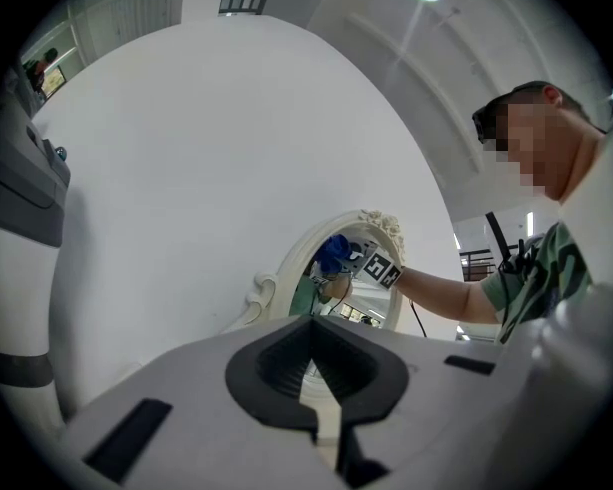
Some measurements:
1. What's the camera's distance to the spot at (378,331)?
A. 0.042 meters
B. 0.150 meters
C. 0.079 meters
C.
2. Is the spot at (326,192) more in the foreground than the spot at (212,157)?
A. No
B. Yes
A.
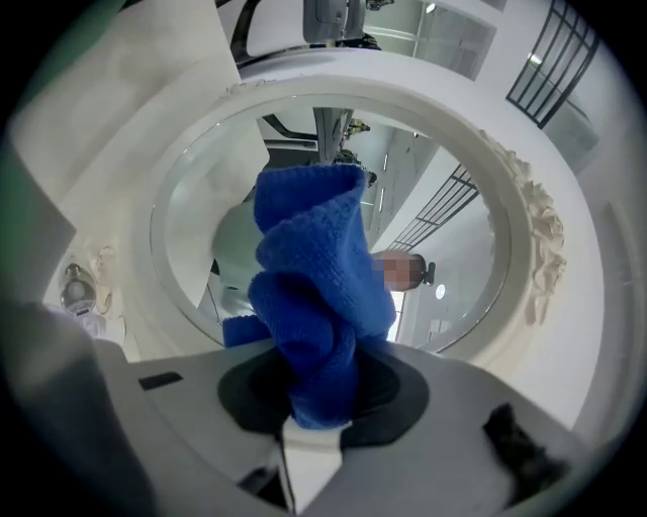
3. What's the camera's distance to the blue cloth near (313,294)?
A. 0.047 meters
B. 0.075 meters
B.
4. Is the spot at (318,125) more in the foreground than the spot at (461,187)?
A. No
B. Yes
B.
